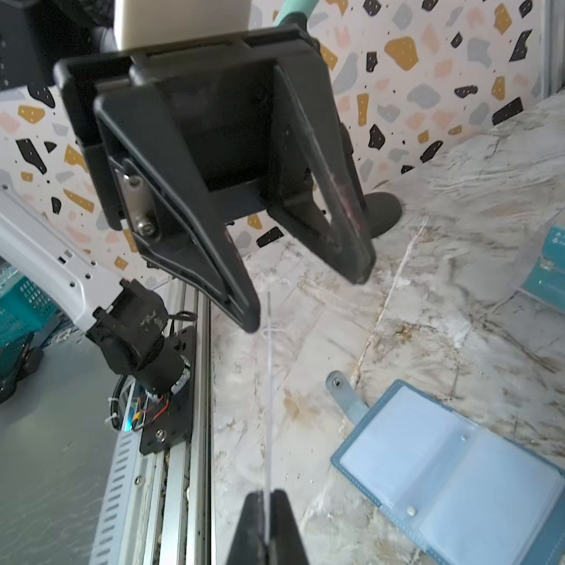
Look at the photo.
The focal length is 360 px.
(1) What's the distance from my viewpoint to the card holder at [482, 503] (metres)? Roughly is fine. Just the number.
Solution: 0.26
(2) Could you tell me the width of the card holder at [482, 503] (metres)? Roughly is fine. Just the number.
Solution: 0.10
